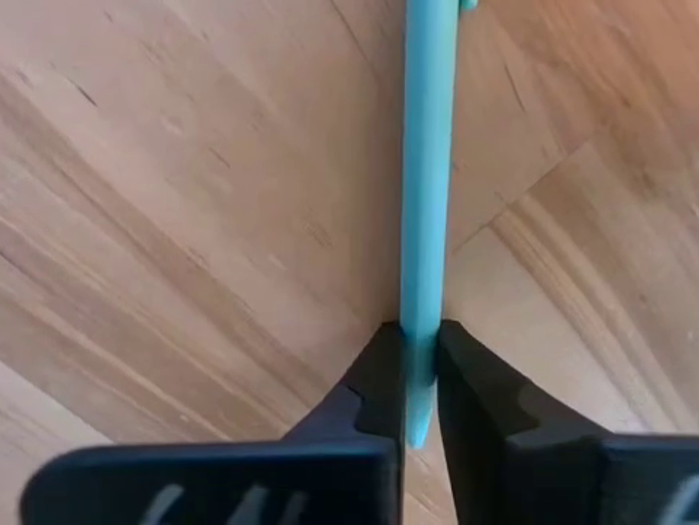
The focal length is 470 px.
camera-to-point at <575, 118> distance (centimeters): 8.5
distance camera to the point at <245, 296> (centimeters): 10.1
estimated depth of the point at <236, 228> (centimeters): 9.6
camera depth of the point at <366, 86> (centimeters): 8.5
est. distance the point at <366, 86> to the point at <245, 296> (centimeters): 4.9
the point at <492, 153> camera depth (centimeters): 8.8
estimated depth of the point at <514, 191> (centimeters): 9.1
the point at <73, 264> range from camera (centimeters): 10.0
